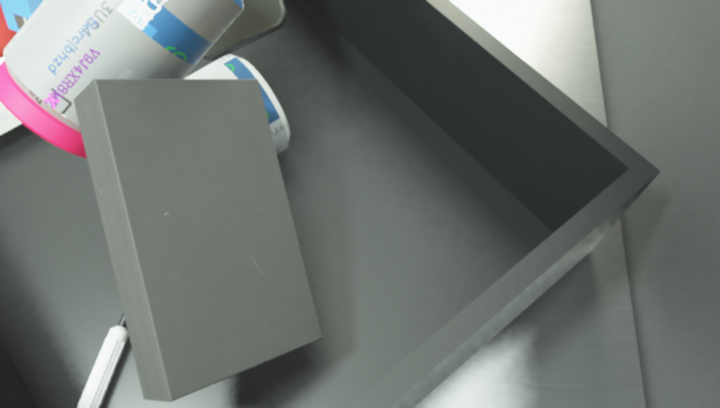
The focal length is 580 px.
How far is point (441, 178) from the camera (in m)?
0.484
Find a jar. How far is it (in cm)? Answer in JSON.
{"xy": [101, 51], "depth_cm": 32.6}
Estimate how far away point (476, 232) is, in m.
0.461
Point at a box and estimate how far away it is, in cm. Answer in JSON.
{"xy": [195, 228], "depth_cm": 32.9}
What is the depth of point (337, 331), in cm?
42.4
